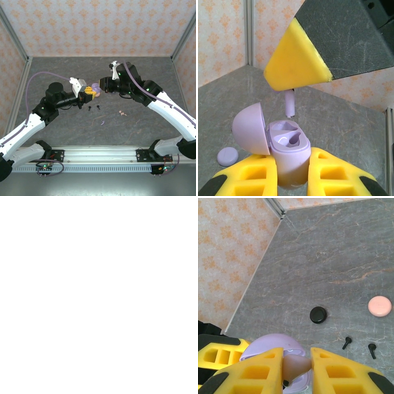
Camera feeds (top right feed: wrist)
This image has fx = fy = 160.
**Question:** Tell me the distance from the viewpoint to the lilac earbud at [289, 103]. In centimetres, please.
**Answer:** 10

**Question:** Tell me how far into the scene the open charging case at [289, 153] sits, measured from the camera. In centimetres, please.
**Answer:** 7

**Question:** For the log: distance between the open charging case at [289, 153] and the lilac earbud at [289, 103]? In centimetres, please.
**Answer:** 4

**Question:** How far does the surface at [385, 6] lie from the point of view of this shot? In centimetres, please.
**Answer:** 8

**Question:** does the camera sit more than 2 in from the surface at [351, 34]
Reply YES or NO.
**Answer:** YES

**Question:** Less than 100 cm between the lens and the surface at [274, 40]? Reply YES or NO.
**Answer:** YES

